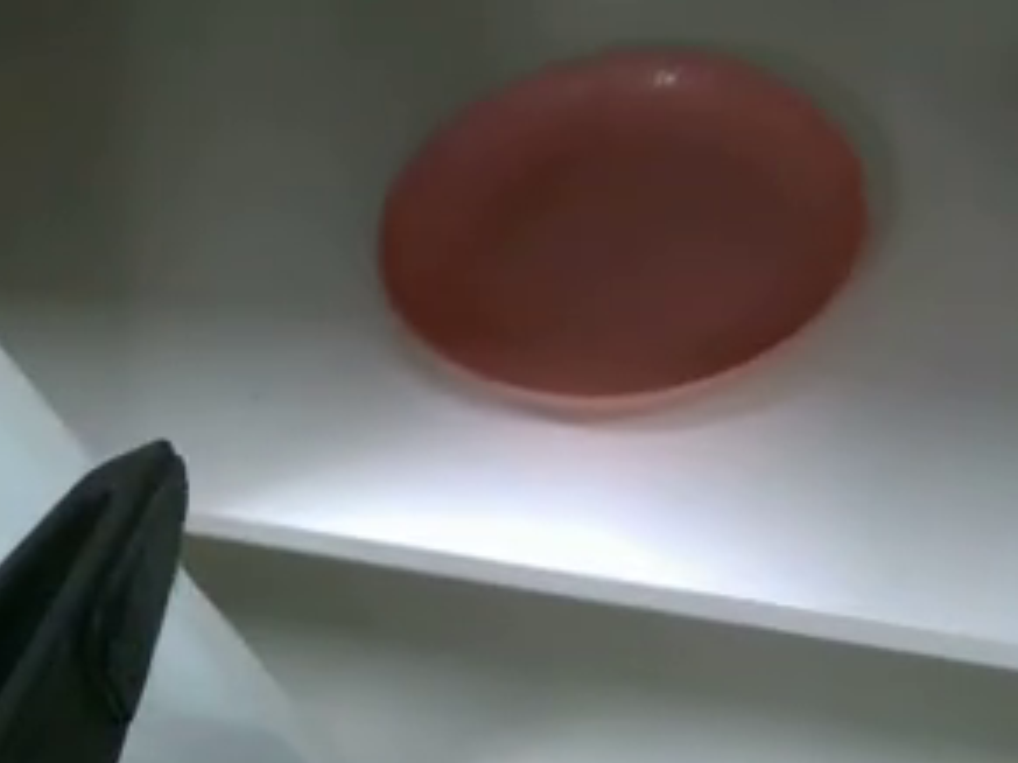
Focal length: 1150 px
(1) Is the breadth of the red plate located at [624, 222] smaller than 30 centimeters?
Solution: yes
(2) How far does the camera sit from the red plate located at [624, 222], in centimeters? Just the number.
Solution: 38.6
